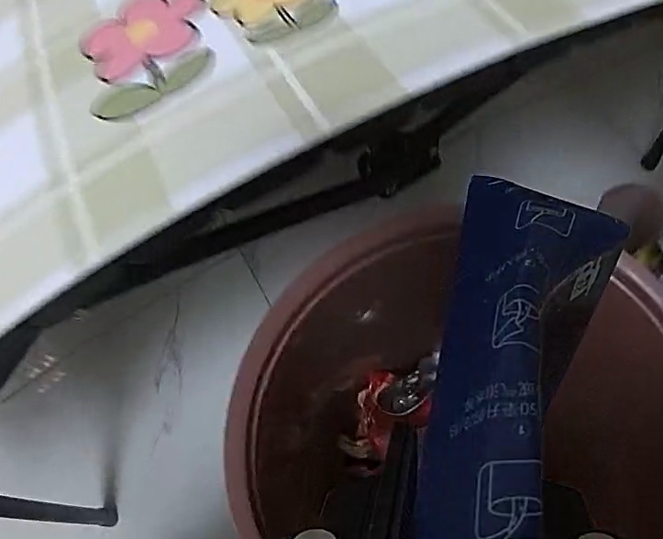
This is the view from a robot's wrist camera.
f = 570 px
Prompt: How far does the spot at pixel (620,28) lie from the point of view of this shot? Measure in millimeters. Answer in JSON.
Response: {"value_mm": 161}

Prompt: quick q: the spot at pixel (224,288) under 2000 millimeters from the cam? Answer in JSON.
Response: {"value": true}

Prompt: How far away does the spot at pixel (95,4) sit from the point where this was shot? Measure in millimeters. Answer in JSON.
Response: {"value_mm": 175}

